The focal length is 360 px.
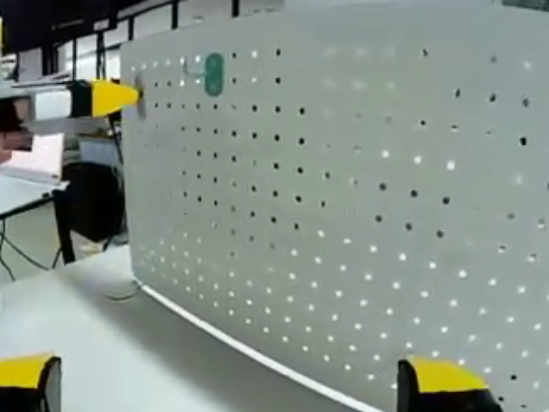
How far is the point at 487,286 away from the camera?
0.759 ft

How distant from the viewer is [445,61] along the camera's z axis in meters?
0.216

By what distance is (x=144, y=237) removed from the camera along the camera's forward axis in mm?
485

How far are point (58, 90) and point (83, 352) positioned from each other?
314 millimetres

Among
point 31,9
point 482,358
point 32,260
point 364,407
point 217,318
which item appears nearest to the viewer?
point 482,358

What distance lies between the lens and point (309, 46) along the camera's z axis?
0.274 metres

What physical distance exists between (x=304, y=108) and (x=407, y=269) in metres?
0.155

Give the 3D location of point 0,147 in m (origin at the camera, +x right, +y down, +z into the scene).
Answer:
(-0.234, -0.050, 0.239)

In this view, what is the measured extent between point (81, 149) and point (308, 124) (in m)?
3.041

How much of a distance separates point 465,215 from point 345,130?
0.373 feet

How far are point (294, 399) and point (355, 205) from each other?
212 millimetres

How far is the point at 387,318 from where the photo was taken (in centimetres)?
28.8

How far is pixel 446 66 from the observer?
0.710 feet

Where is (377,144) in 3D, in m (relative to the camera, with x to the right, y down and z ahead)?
(0.079, -0.046, 0.263)

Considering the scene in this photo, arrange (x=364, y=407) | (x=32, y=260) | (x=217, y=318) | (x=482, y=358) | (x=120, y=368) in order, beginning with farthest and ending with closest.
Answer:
(x=32, y=260)
(x=217, y=318)
(x=120, y=368)
(x=364, y=407)
(x=482, y=358)

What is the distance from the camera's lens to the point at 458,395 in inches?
2.97

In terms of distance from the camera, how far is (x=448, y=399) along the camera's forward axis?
75 millimetres

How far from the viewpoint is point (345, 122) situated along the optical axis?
10.78 inches

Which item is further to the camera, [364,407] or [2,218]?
[2,218]

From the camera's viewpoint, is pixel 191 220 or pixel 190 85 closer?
pixel 190 85

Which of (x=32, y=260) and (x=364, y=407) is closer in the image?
(x=364, y=407)

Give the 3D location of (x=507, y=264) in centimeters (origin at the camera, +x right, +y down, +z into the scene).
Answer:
(17.2, 4.3, 21.9)

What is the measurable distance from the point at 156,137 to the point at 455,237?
0.348 meters
